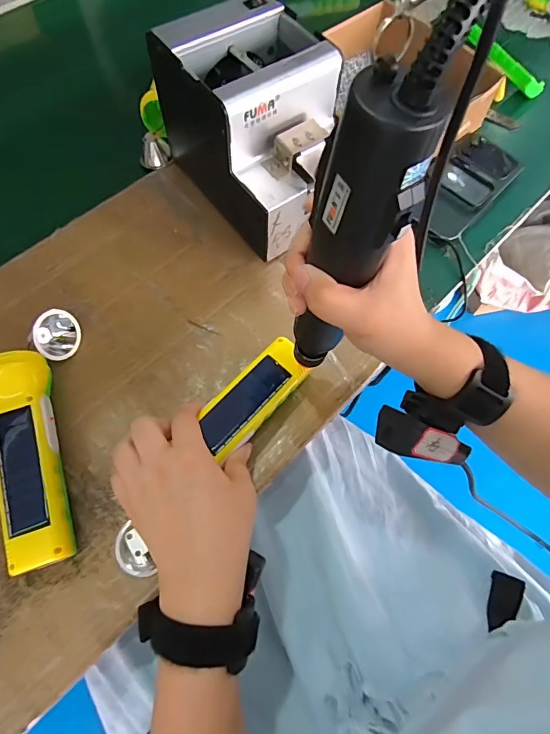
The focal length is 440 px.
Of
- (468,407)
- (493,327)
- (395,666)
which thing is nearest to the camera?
(468,407)

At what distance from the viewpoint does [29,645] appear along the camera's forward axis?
12.59 inches

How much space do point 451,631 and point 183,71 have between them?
0.509 metres

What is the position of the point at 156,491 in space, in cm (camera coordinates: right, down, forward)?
(-7.6, 8.0, 28.8)

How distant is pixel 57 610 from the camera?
32.9 centimetres

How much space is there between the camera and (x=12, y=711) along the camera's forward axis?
0.307 metres

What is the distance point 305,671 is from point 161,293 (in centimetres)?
34.7

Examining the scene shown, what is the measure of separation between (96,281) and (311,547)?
0.325 meters

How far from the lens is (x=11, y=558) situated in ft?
1.040

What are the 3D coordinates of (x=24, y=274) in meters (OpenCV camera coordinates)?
(-0.249, -0.092, 0.435)

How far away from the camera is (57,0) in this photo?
2.704 ft

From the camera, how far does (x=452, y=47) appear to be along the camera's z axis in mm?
133

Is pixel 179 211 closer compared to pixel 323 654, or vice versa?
pixel 323 654

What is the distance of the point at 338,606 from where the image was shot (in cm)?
37.0

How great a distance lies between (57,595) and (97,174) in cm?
100.3

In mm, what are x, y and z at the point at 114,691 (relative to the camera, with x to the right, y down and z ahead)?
(-132, 267, 376)

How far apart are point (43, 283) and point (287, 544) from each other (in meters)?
0.343

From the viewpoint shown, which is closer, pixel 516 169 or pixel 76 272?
pixel 76 272

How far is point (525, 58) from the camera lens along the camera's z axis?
604 mm

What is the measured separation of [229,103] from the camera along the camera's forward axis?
1.118 feet

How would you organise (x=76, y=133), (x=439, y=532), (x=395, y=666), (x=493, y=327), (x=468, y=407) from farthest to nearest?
(x=493, y=327) → (x=76, y=133) → (x=439, y=532) → (x=395, y=666) → (x=468, y=407)

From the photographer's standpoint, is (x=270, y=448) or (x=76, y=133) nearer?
(x=270, y=448)

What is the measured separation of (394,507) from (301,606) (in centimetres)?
12.8
